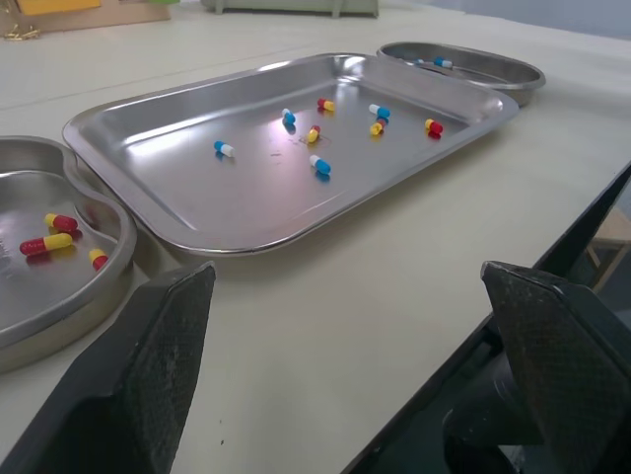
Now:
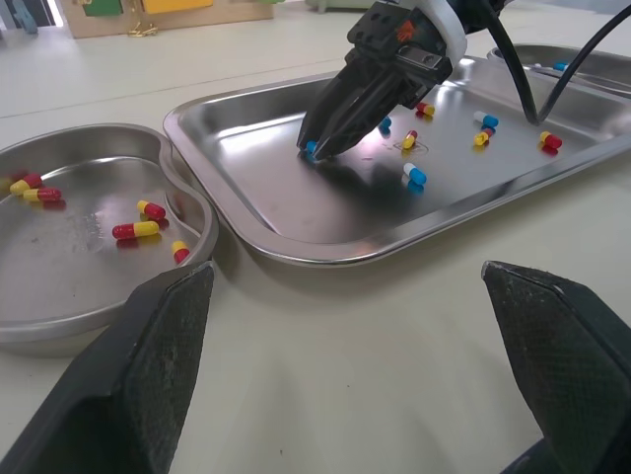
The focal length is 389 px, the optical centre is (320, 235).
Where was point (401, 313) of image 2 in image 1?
[317, 287]
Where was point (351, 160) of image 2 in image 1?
[261, 156]
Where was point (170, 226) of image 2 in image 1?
[83, 236]
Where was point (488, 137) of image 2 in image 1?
[382, 127]
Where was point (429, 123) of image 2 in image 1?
[330, 118]
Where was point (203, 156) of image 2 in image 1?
[111, 164]
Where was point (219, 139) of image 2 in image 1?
[126, 146]
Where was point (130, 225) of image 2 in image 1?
[40, 240]
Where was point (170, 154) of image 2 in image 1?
[74, 164]
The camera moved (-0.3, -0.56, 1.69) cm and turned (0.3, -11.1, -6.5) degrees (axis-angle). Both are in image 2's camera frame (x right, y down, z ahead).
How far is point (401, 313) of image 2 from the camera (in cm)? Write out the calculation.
Match in image 1: (317, 287)
Lens distortion: small
With the camera's turn undone = (317, 287) rotated by (-0.3, 11.1, 6.5) degrees = (387, 294)
Parallax in y = 294 - 313 = -19 px
Pixels from centre = 294 - 235 = 59 px
Depth = (focal length · move down - pixels from centre · move ahead) / parallax = (389 · (-0.56) - 59 · 1.69) / (-19) = (-217.84 - 99.71) / (-19) = -317.55 / (-19) = 16.7 cm
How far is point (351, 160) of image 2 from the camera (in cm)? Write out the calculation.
Match in image 1: (261, 156)
Lens distortion: small
With the camera's turn undone = (261, 156) rotated by (-0.3, 11.1, 6.5) degrees = (346, 157)
Parallax in x = 346 - 351 = -5 px, too small to triangulate
Estimated depth ≈ 26.6 cm
